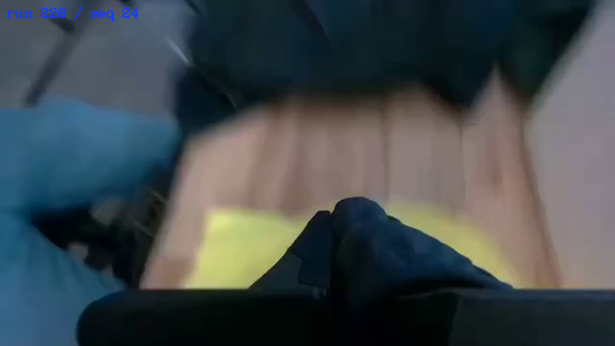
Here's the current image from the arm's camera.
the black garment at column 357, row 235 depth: 0.08 m.
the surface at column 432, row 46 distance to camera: 0.40 m.
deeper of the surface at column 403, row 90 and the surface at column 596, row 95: The surface at column 403, row 90.
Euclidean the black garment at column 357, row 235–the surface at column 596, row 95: 0.30 m.
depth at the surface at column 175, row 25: 1.63 m.
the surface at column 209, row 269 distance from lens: 0.34 m.
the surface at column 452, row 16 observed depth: 0.39 m.
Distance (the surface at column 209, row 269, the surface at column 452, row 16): 0.43 m.
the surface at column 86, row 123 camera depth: 0.57 m.
